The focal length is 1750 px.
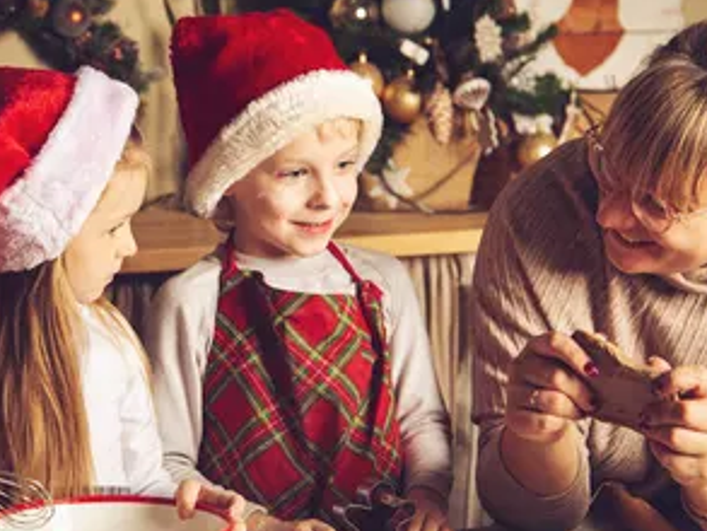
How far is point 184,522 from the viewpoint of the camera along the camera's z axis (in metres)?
1.53

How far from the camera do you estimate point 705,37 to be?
1803 millimetres

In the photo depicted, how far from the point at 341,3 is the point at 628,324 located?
4.77 feet

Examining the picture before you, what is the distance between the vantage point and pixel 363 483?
7.04 feet

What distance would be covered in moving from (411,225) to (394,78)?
1.03ft

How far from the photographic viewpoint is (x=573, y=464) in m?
1.72

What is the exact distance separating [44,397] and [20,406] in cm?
3

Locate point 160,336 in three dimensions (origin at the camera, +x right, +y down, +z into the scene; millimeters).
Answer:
(-239, 88, 2160)

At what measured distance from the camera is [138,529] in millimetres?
1537

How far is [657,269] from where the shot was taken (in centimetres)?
183

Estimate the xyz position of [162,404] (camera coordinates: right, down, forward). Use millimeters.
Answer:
(-231, 168, 2114)

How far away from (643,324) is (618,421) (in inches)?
12.4

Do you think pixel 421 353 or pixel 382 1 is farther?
pixel 382 1

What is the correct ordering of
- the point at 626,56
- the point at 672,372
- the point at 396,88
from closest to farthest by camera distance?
1. the point at 672,372
2. the point at 396,88
3. the point at 626,56

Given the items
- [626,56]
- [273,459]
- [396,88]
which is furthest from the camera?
[626,56]

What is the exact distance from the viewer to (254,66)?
211 cm

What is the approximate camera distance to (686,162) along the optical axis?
5.69ft

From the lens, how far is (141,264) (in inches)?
110

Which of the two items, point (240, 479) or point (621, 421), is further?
point (240, 479)

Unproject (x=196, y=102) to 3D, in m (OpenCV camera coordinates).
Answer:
(-0.19, -0.20, 2.15)

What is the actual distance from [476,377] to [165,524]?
0.52 metres

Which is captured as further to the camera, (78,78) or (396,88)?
(396,88)

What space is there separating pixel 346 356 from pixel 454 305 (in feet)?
3.21
